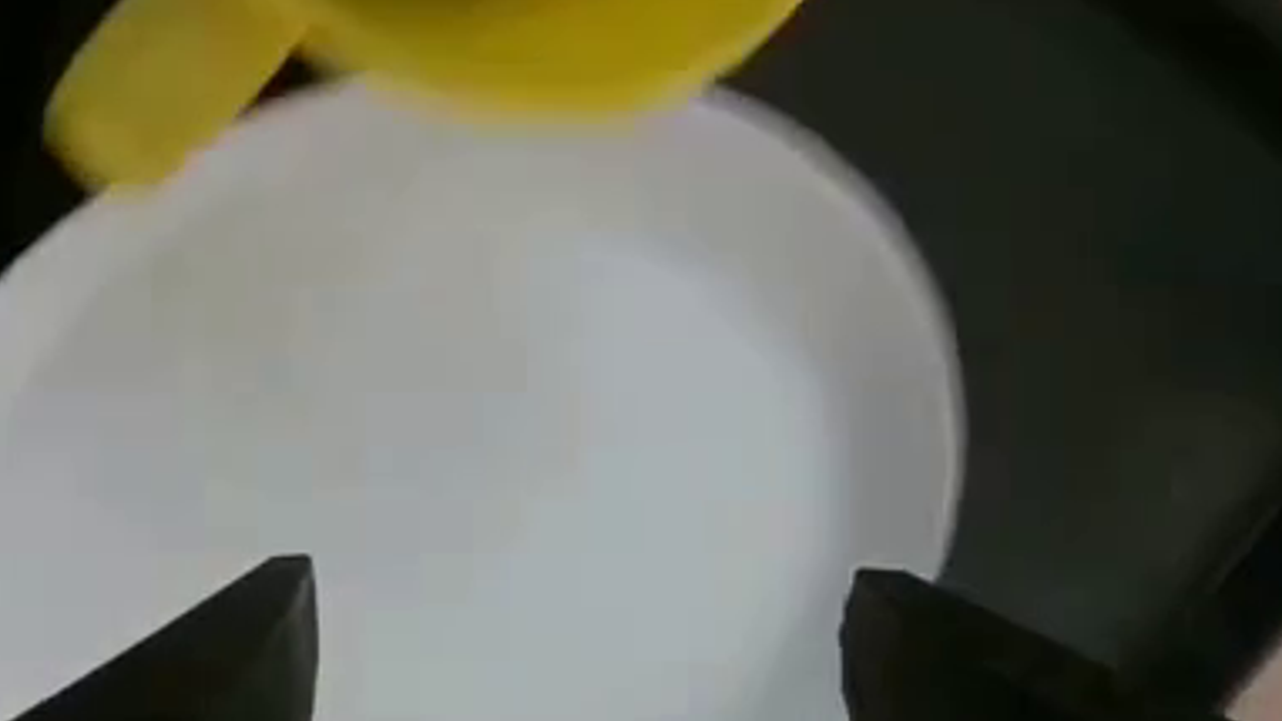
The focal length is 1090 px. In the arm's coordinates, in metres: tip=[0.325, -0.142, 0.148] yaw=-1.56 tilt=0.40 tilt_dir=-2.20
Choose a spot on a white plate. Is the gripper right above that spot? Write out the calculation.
White plate: pixel (404, 528)
Where the gripper would land: (302, 136)
Error right in the image ≈ 0.018 m
Error up in the image ≈ -0.111 m
Image right, in the arm's axes = (cos(yaw), sin(yaw)) = (cos(-1.56), sin(-1.56)) = (0.011, -1.000)
Image up, in the arm's axes = (-sin(yaw), cos(yaw)) = (1.000, 0.011)
Move = error right × image right + error up × image up = 0.018 × (0.011, -1.000) + (-0.111) × (1.000, 0.011) = (-0.111, -0.019) m
Target = tip + move = (0.325, -0.142) + (-0.111, -0.019) = (0.214, -0.161) m
Distance to move = √((-0.111)² + (-0.019)²) = 0.113 m
Lined up (within 0.02 m)? 0.113 ≥ 0.02, so no
